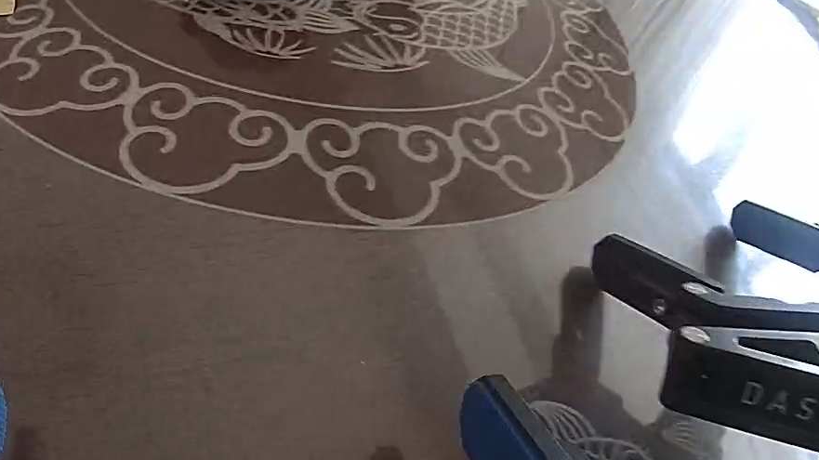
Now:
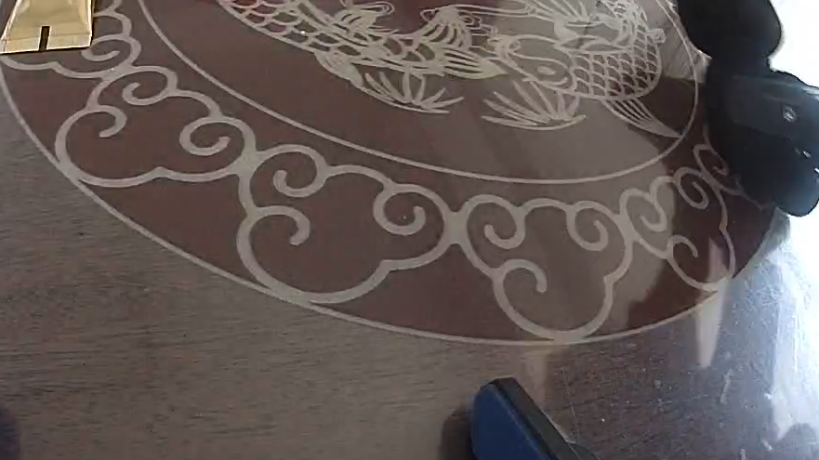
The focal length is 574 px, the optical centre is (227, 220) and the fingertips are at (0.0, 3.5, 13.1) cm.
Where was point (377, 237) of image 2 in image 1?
[230, 147]
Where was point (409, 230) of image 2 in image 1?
[257, 142]
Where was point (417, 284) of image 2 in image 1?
[260, 181]
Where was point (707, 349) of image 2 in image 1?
[536, 245]
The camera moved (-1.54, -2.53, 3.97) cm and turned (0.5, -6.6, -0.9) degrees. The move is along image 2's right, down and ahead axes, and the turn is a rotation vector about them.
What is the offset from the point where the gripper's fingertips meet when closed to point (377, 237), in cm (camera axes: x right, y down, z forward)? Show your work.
Same point in image 1: (230, 147)
Lens distortion: small
Corrected for the turn = (230, 147) rotated by (-0.5, 6.6, 0.9) degrees = (298, 152)
Shift in y = 152 - 237 = -85 px
Pixels from centre = 152 - 220 = -68 px
Depth = (focal length * move down - pixels from centre * move ahead) / shift = (574 * (-2.53) - (-68) * 3.97) / (-85) = (-1452.22 - (-269.96)) / (-85) = -1182.26 / (-85) = 13.9 cm
Right of the camera = (x - centre x) * depth / focal length = (377 - 227) * 13.9 / 574 = 3.6 cm
Down from the camera = (y - centre y) * depth / focal length = (237 - 220) * 13.9 / 574 = 0.4 cm
From the fingertips = (right, down, depth) - fingertips = (3.6, 0.4, 13.9) - (0.0, 3.5, 13.1) = (3.6, -3.1, 0.8) cm
Between the fingers? no
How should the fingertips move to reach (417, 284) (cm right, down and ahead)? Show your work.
Same point in image 1: (260, 181)
Lens distortion: small
Corrected for the turn = (260, 181) rotated by (-0.5, 6.6, 0.9) degrees = (328, 187)
Shift in y = 187 - 284 = -97 px
Pixels from centre = 187 - 220 = -33 px
Depth = (focal length * move down - pixels from centre * move ahead) / shift = (574 * (-2.53) - (-33) * 3.97) / (-97) = (-1452.22 - (-131.01)) / (-97) = -1321.21 / (-97) = 13.6 cm
Right of the camera: about 4.7 cm
Down from the camera: about 1.6 cm
From the fingertips = (right, down, depth) - fingertips = (4.7, 1.6, 13.6) - (0.0, 3.5, 13.1) = (4.7, -1.9, 0.5) cm
Between the fingers? maybe
